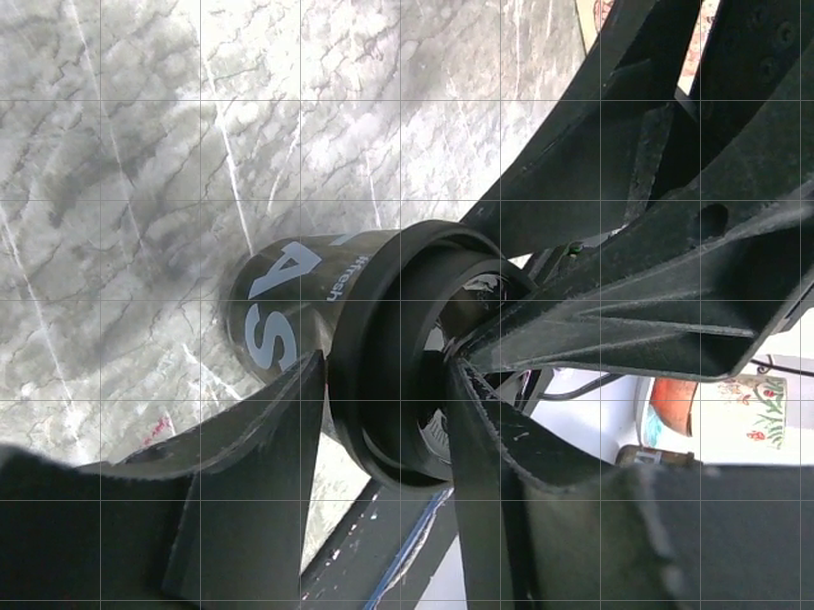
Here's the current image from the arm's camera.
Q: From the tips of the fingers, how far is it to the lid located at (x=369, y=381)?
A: approx. 1.4 cm
